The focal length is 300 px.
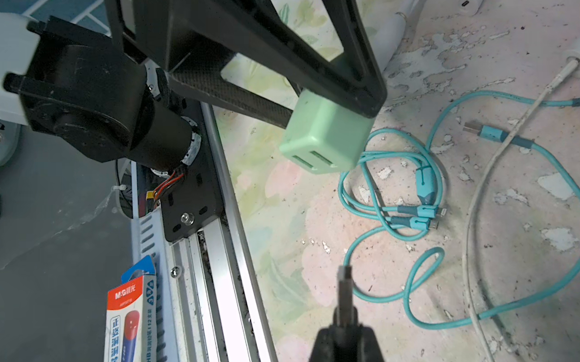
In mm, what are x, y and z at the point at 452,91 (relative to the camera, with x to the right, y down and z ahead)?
(144, -74, 245)

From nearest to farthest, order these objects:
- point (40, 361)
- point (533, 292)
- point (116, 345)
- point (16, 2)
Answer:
1. point (533, 292)
2. point (116, 345)
3. point (40, 361)
4. point (16, 2)

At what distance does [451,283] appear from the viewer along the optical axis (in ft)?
0.673

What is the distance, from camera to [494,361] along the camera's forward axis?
7.06 inches

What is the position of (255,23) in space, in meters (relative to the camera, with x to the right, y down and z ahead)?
(-0.011, -0.051, 0.106)

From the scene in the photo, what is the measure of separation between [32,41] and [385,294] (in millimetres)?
303

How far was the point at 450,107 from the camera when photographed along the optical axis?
0.787 ft

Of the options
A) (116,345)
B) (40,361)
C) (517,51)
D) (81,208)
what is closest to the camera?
(517,51)

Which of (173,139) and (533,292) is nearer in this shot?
(533,292)

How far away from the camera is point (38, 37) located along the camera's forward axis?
0.239 metres

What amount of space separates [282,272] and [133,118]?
18.0cm

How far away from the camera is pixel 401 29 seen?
285 mm

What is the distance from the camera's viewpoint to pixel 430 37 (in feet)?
0.893

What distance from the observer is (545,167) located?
0.636ft

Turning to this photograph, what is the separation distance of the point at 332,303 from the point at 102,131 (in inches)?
9.10

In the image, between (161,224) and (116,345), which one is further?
(161,224)

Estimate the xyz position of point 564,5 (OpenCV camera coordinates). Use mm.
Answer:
(233, -140, 218)

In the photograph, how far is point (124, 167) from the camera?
0.433 m

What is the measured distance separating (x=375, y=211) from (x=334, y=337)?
0.163 m

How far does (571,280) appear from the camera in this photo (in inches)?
6.68

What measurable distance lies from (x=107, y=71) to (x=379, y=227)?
0.796 ft

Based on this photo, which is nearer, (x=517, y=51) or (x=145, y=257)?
(x=517, y=51)

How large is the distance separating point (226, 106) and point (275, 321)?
0.184 meters
